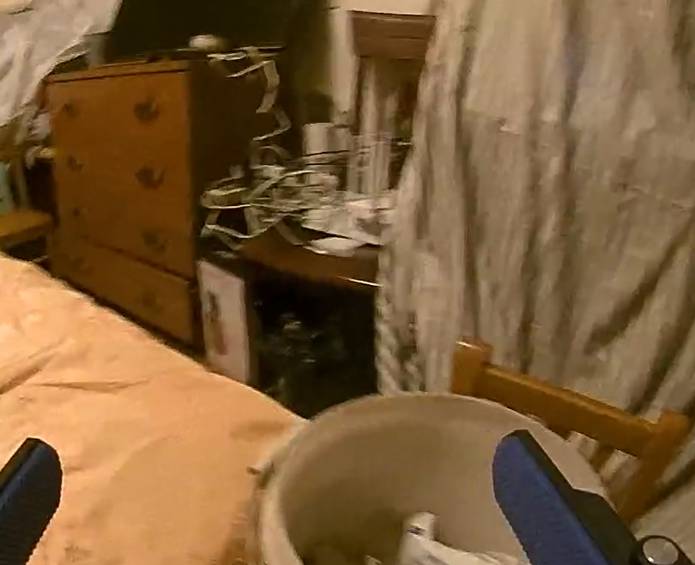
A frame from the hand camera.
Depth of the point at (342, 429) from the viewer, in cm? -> 41 centimetres.
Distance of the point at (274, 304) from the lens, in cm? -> 118 centimetres.
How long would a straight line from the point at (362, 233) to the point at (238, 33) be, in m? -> 0.71 metres.
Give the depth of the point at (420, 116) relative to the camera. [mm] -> 882 millimetres.
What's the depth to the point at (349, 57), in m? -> 1.37 metres.
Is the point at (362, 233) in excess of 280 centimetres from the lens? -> No.
